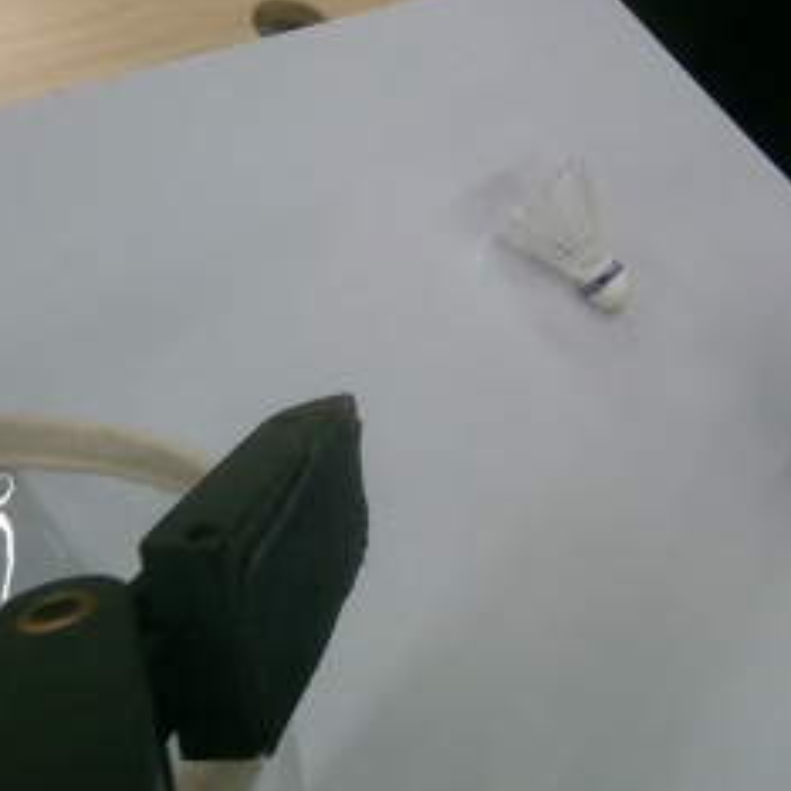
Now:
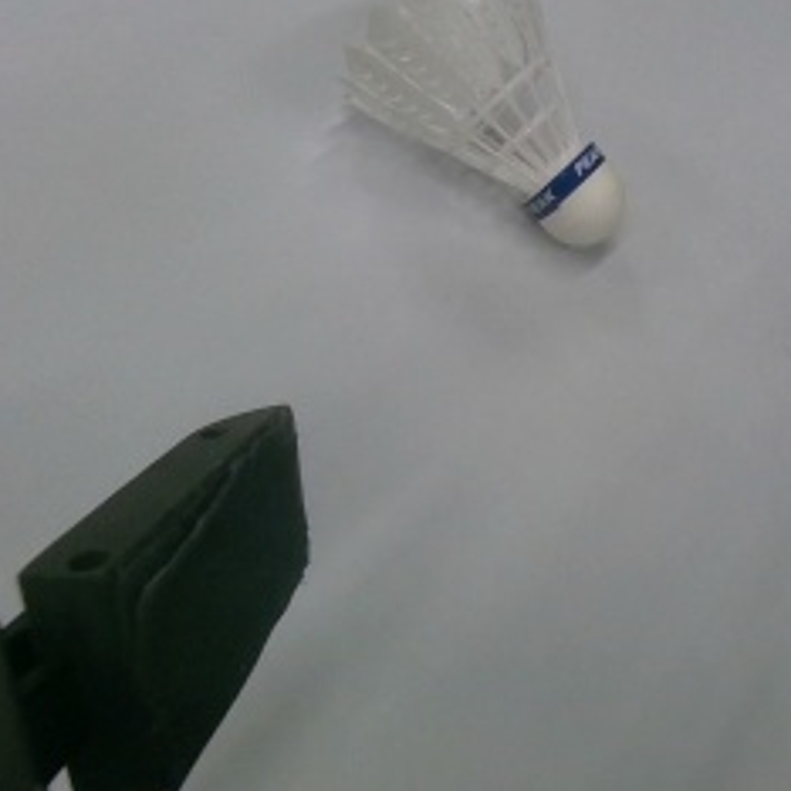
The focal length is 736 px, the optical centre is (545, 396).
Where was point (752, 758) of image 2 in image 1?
[691, 549]
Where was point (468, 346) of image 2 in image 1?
[557, 356]
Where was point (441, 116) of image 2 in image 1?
[549, 246]
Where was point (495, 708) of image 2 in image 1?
[579, 515]
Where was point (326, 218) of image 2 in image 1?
[489, 291]
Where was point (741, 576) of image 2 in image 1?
[686, 471]
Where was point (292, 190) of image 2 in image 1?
[472, 278]
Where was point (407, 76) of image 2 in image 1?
[537, 229]
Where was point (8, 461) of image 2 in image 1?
[377, 397]
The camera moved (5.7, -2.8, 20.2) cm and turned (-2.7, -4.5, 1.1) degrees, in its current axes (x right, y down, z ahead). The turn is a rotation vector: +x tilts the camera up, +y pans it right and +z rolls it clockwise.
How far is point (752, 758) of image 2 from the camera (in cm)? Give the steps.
Match in image 1: (691, 549)
Lens distortion: small
With the camera's turn undone = (691, 549) rotated by (2.7, 4.5, -1.1) degrees = (753, 512)
Shift in y = 512 − 758 = -246 px
Pixels from centre = 512 − 396 = 116 px
Depth = (focal length × move down − pixels from centre × move ahead) ÷ shift = (736 × (-2.8) − 116 × 20.2) ÷ (-246) = (-2060.8 − 2343.2) ÷ (-246) = -4404 ÷ (-246) = 17.9 cm
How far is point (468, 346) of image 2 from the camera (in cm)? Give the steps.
Match in image 1: (557, 356)
Lens distortion: small
With the camera's turn undone = (557, 356) rotated by (2.7, 4.5, -1.1) degrees = (614, 320)
Shift in x = 614 − 468 = 146 px
Pixels from centre = 614 − 545 = 69 px
Depth = (focal length × move right − pixels from centre × move ahead) ÷ shift = (736 × 5.7 − 69 × 20.2) ÷ 146 = (4195.2 − 1393.8) ÷ 146 = 2801.4 ÷ 146 = 19.2 cm
